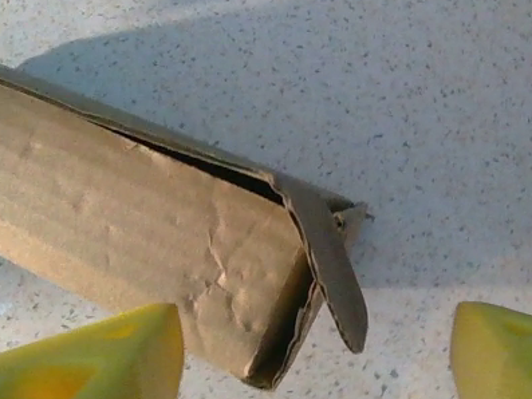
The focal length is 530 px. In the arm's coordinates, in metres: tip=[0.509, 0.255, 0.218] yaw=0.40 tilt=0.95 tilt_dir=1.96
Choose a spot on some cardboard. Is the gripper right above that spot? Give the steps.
Cardboard: pixel (129, 213)
Where the gripper would land: (309, 385)
Gap right in the image: about -0.053 m
Gap up in the image: about 0.039 m
Image right, in the arm's axes = (cos(yaw), sin(yaw)) = (cos(0.40), sin(0.40)) = (0.921, 0.389)
Image up, in the arm's axes = (-sin(yaw), cos(yaw)) = (-0.389, 0.921)
Move = gap right * image right + gap up * image up = -0.053 * (0.921, 0.389) + 0.039 * (-0.389, 0.921) = (-0.064, 0.015) m
New position = tip + move = (0.509, 0.255) + (-0.064, 0.015) = (0.445, 0.270) m
Length of the move = sqrt((-0.064)^2 + 0.015^2) = 0.066 m
Lined up (within 0.02 m)? 0.066 >= 0.02, so no
